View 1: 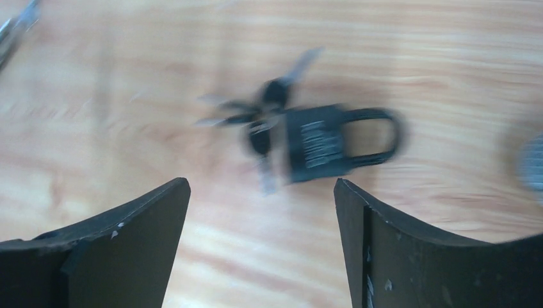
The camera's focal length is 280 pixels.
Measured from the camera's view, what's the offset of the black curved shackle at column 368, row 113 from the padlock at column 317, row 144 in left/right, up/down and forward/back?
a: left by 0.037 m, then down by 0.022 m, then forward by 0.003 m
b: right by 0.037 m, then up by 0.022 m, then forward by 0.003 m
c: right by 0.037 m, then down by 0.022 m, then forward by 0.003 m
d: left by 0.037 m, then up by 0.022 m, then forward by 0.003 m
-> b
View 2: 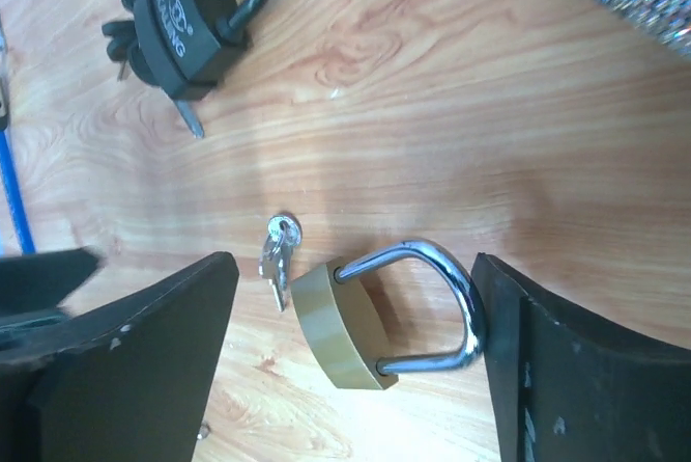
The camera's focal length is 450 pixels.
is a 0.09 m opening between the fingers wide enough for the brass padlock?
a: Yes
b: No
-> a
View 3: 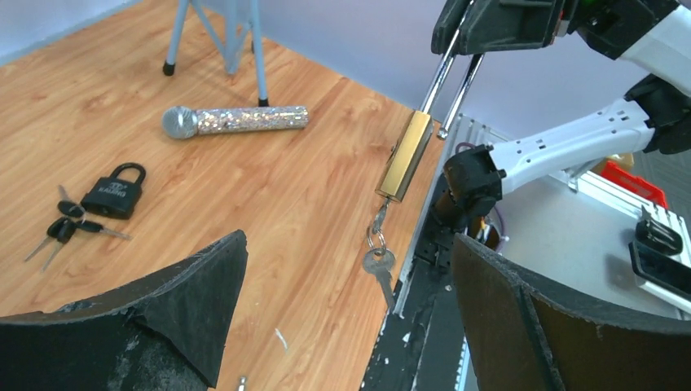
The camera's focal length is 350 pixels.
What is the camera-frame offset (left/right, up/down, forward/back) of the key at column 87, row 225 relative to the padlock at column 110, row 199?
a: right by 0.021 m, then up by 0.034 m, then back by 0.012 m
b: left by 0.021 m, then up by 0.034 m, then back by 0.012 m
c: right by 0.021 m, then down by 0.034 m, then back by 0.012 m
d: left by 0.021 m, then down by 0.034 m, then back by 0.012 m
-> d
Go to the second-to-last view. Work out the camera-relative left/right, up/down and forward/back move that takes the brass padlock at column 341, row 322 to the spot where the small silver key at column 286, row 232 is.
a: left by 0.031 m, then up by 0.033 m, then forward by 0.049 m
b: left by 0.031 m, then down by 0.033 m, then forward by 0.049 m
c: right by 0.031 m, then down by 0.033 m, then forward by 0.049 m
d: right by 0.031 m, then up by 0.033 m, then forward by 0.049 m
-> a
